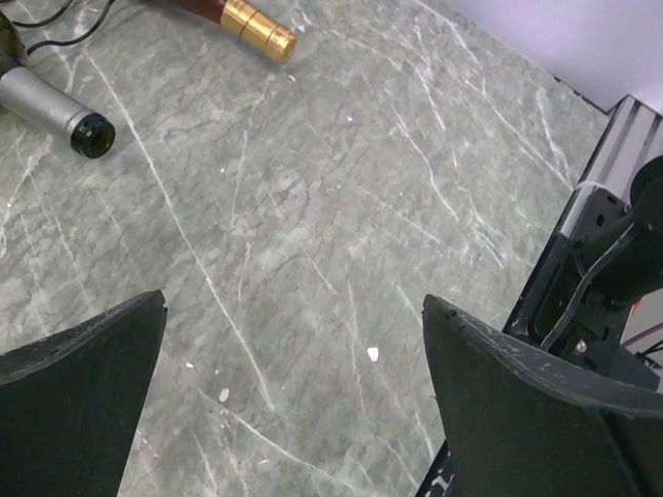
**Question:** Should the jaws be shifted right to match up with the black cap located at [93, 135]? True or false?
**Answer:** false

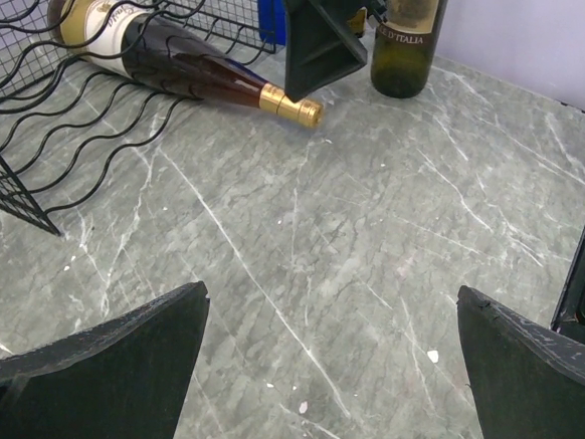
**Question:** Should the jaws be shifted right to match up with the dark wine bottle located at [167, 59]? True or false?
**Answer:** false

